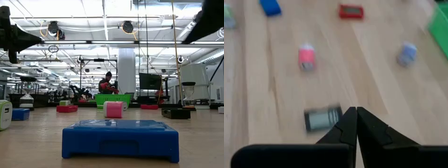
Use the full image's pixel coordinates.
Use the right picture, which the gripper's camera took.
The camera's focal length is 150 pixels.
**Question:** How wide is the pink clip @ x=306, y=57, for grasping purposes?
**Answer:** 1.2 in

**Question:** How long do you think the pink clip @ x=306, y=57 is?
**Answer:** 2.0 in

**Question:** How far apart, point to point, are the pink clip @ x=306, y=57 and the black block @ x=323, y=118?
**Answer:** 4.4 in

